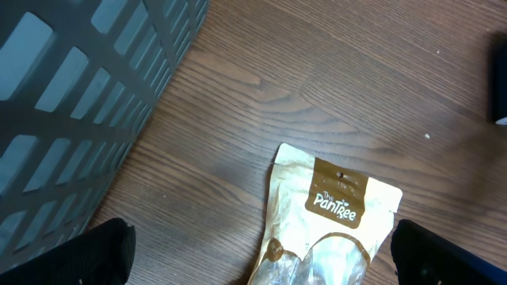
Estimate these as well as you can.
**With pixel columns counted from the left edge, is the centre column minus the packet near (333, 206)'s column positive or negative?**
negative

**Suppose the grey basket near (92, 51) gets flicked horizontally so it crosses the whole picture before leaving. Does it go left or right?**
right

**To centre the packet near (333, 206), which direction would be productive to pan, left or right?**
right

